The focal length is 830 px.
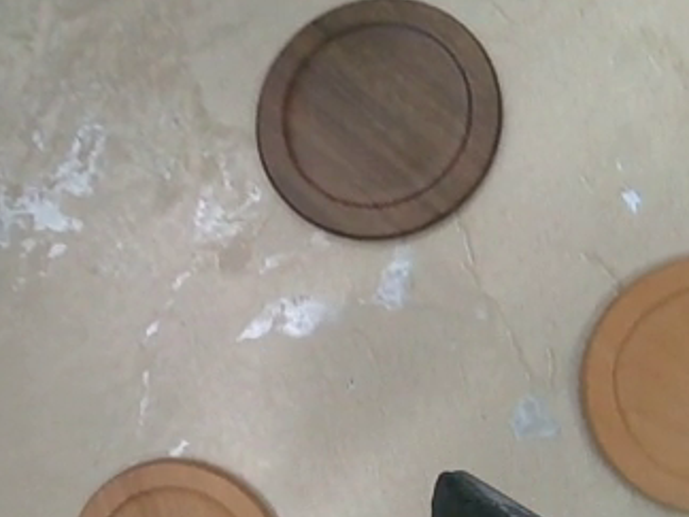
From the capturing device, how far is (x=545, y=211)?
31.3 cm

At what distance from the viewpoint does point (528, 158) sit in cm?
31.6

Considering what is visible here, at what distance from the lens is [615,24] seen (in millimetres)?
318

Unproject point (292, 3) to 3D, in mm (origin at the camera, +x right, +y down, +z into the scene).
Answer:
(-21, -98, 332)

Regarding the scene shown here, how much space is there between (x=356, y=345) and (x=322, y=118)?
0.086 m

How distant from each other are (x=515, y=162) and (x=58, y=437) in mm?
207

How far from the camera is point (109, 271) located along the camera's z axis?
0.328 meters

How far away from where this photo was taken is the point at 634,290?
0.988 feet

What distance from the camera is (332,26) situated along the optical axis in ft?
1.062

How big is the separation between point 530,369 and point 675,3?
13.7 cm

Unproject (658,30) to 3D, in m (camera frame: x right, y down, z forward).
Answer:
(0.109, -0.079, 0.316)

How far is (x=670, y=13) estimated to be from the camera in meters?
0.316

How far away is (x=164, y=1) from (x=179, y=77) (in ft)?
0.105

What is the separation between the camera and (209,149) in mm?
329

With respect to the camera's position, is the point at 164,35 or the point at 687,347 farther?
the point at 164,35

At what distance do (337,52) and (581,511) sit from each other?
7.48 inches

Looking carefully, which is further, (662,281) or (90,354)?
(90,354)

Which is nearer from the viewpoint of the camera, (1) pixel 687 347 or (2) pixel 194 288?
(1) pixel 687 347

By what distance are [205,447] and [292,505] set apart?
0.133ft

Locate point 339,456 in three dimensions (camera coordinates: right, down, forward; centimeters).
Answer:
(-0.2, 7.5, 31.0)

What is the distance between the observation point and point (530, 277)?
0.310 meters
